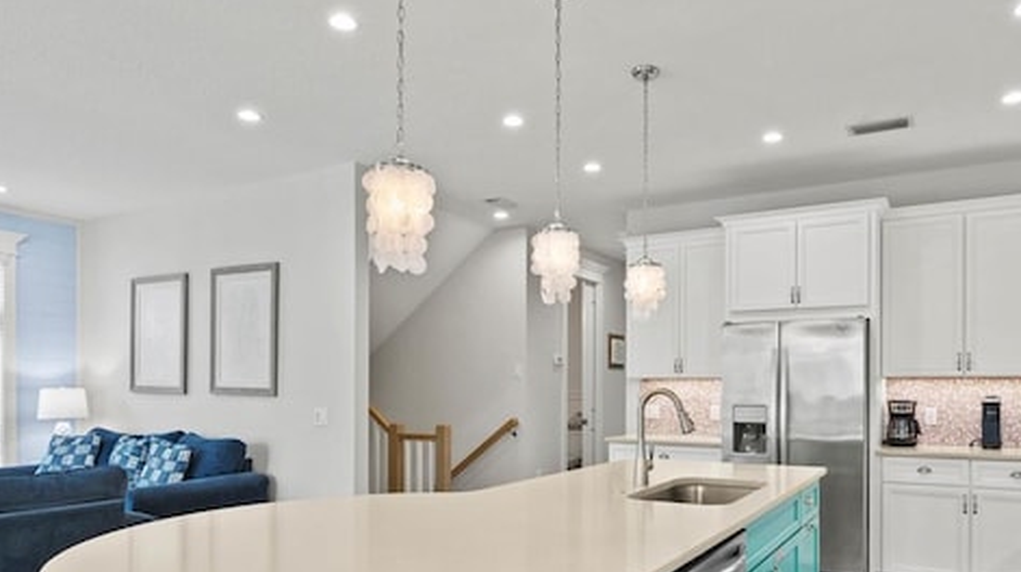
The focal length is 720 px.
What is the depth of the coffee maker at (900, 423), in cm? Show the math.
Opposite edges: (902, 399), (902, 446)
Actual size ≈ 31.2 cm
Size in the image = 446 - 399 = 47 px
Distance from the camera = focal length × actual size / size in the image = 720 × 31.2 / 47 = 478.0 cm
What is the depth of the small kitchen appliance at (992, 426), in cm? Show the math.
Opposite edges: (990, 396), (990, 450)
Actual size ≈ 34.0 cm
Size in the image = 450 - 396 = 54 px
Distance from the camera = focal length × actual size / size in the image = 720 × 34.0 / 54 = 453.3 cm
